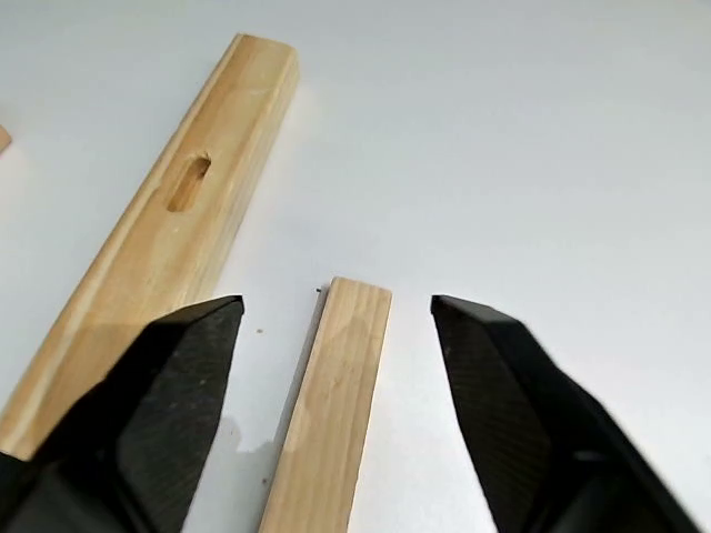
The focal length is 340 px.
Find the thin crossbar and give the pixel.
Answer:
[330, 422]

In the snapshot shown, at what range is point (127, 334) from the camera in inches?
4.26

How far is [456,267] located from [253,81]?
0.435ft

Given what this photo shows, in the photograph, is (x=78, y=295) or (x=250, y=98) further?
(x=250, y=98)

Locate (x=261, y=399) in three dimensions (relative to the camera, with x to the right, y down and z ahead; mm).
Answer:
(-30, 41, 122)

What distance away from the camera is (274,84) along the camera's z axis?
167 mm

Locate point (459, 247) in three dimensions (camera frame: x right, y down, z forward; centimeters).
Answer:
(5.5, -1.9, 16.1)

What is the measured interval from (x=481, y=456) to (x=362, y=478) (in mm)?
58

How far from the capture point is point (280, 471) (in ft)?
0.340

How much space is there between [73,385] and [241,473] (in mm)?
58

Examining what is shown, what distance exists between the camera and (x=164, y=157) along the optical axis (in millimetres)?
140

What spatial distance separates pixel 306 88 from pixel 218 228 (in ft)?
0.389

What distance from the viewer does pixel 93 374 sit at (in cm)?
10.3

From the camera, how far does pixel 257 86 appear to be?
165 mm

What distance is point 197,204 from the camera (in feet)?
0.426

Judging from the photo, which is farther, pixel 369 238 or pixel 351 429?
pixel 369 238

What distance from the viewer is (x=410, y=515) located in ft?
0.368

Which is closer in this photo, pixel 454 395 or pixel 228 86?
pixel 454 395
